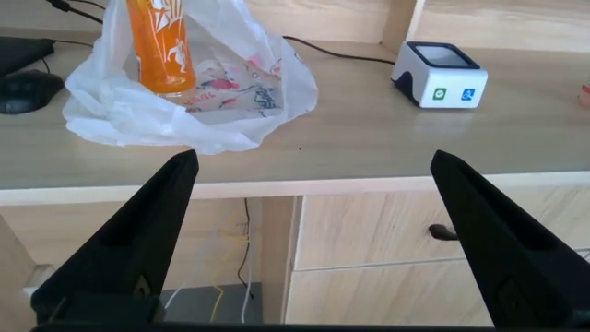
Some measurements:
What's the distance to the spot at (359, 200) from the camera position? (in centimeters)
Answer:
It's 32.8 cm away.
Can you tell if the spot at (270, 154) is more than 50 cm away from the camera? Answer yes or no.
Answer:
No.
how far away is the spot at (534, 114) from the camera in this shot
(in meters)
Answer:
0.471 m, roughly.
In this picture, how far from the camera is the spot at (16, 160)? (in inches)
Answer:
Close to 11.2 in.
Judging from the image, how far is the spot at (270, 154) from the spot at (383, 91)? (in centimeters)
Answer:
Close to 26.2 cm.
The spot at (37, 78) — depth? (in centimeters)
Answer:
Depth: 37.6 cm.
